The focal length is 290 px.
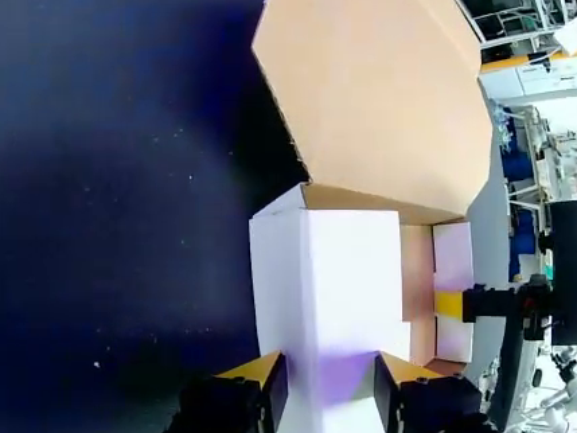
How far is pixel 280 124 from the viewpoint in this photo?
0.487 feet

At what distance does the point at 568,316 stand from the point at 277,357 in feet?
0.634

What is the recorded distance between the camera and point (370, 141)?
0.380 feet

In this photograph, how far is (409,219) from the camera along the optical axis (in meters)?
0.191

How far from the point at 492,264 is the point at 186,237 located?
49.3cm

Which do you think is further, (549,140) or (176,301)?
(549,140)

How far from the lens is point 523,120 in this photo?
3091mm

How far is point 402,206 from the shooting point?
0.491 ft

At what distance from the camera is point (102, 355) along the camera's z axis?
0.083 m

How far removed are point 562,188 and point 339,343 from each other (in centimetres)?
499.7

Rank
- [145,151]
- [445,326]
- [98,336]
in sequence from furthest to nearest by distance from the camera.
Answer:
[445,326] > [145,151] > [98,336]

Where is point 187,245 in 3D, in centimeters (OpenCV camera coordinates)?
(-4.2, 1.1, 11.3)

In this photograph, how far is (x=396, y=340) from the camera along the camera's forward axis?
0.349 ft

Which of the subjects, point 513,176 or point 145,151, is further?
point 513,176

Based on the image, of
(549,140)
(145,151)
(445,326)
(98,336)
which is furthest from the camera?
(549,140)

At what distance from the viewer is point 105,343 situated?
85mm

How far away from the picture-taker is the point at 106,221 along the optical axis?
0.307ft

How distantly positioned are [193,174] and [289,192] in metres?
0.044

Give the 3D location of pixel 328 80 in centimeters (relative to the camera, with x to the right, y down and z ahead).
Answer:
(1.3, -5.1, 9.6)

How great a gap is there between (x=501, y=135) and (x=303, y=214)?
3936 mm

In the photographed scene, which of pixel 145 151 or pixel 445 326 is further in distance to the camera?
pixel 445 326

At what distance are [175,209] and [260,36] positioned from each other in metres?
0.073

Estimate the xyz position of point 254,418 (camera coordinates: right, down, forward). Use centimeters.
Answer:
(-1.2, 5.8, 6.7)
